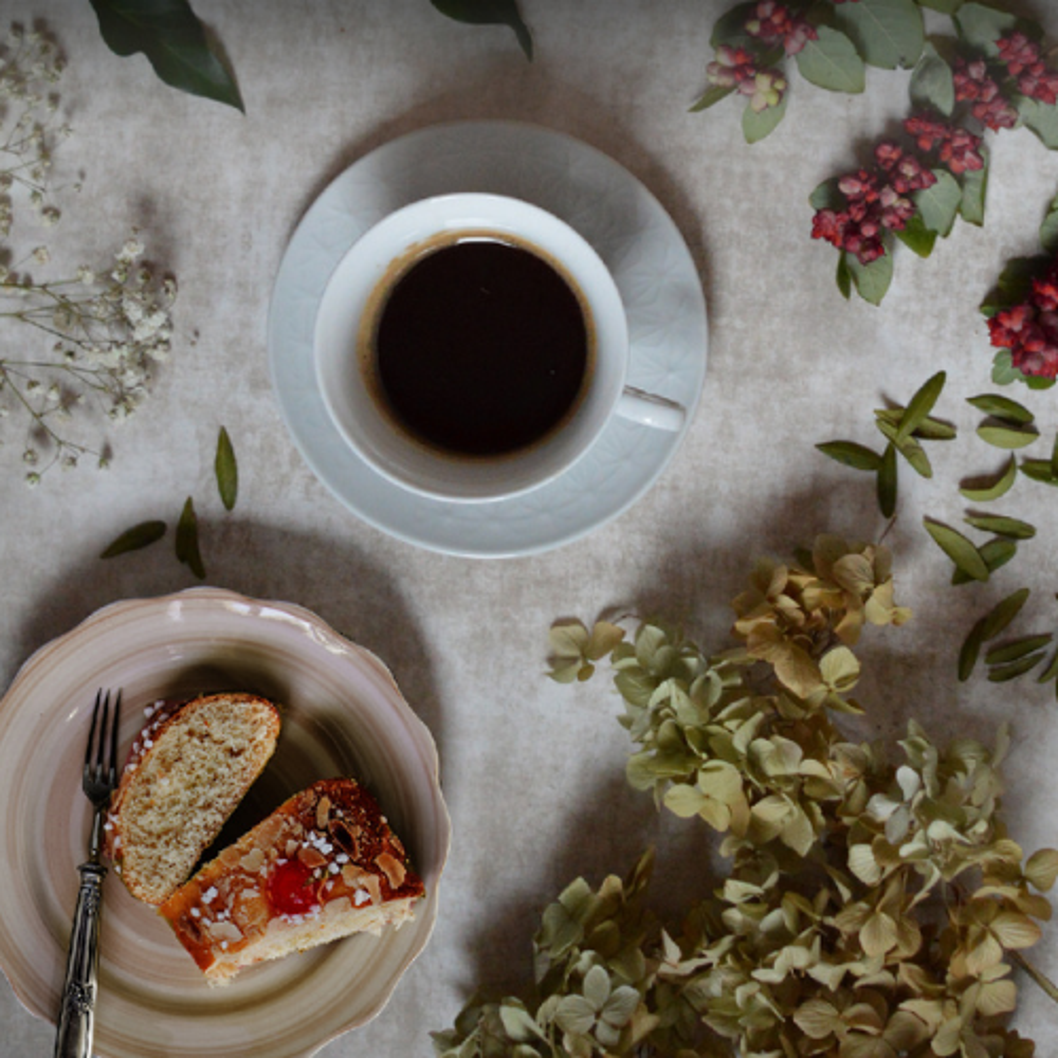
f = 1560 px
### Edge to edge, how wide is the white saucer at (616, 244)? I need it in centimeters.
14.9cm.

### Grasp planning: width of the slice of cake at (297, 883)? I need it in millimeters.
45mm.

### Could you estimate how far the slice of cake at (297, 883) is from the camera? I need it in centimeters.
52.1cm.

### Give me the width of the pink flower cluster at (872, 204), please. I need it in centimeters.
2.8cm.

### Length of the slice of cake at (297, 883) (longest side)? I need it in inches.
3.2in.

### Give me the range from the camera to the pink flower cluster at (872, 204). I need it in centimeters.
54.8cm.

